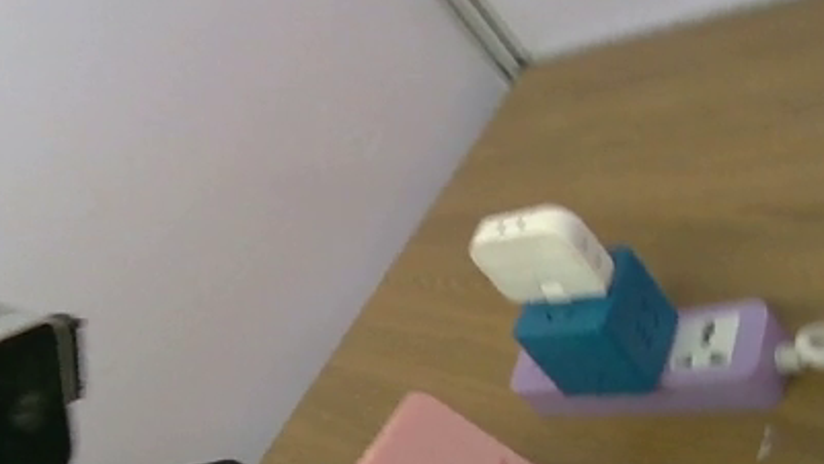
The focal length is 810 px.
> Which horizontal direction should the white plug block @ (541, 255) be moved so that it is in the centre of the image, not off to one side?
left
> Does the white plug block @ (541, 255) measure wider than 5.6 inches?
No
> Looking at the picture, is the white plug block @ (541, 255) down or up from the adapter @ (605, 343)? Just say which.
up
